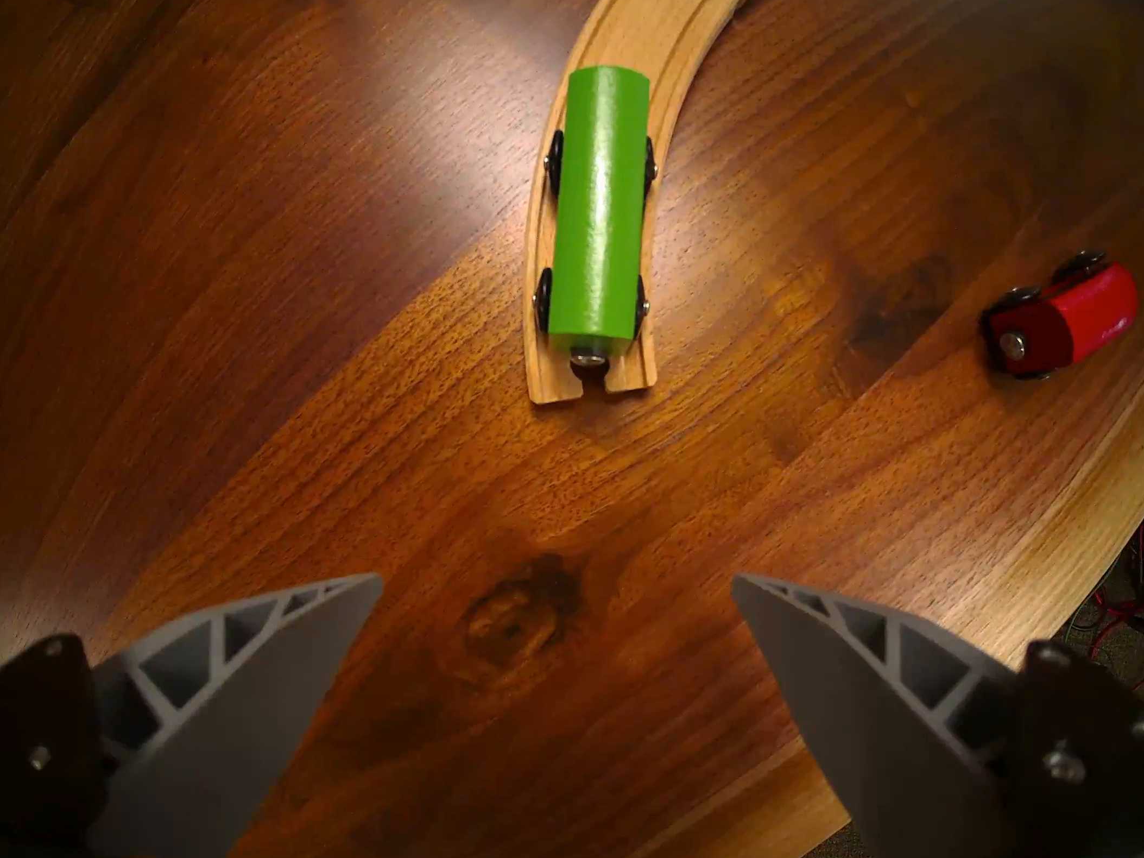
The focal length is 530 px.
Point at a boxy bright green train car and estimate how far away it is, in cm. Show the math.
Pixel: (591, 301)
Edges: (586, 366), (605, 66)
Span in pixels = sqrt((605 - 586)^2 + (366 - 66)^2) = 301 px
True span ≈ 7.8 cm
Depth = focal length * true span / span in pixels = 530 * 7.8 / 301 = 13.7 cm
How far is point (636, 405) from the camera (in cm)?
17.4
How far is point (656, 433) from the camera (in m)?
0.174
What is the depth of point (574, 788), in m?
0.178
